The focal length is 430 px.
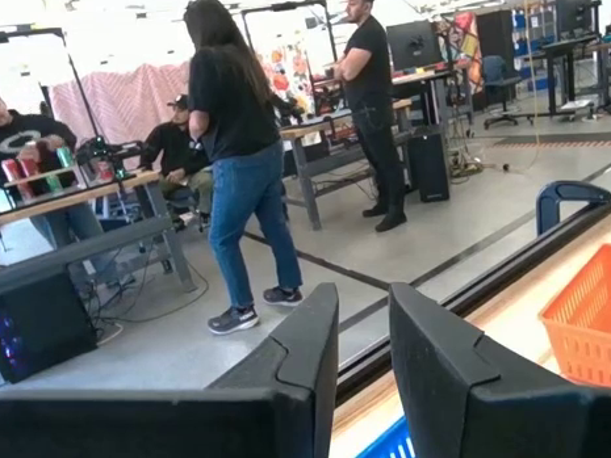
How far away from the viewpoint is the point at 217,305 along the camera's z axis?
2612mm

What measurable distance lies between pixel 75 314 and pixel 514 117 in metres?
4.941

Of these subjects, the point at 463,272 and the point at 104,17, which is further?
the point at 104,17

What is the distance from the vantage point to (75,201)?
7.025 ft

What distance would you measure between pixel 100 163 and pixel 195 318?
3.575 ft

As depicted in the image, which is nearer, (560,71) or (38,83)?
(38,83)

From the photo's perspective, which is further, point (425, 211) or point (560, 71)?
point (560, 71)

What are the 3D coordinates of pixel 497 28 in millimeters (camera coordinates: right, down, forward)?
(1989, -2082, 4284)

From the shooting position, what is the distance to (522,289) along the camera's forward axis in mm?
460

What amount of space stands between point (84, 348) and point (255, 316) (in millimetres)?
1036

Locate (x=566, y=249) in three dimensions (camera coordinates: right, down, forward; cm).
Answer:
(33.1, 2.7, 51.8)

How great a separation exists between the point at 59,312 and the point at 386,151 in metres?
2.165

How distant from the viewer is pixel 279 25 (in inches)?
158.41

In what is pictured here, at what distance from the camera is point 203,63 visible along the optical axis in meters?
1.598

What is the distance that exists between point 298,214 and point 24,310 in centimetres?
227.7

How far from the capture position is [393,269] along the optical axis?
247.3 cm

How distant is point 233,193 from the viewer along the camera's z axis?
1.817 m

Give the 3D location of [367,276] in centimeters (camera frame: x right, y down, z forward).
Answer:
(36.4, 27.7, 247.9)

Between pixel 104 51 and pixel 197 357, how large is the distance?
2771mm

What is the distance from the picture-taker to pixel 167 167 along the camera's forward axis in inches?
111.73

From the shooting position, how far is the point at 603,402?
3.4 cm

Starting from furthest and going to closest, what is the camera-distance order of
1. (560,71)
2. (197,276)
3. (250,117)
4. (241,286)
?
(560,71)
(197,276)
(241,286)
(250,117)

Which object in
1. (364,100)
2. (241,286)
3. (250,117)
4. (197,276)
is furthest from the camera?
(197,276)
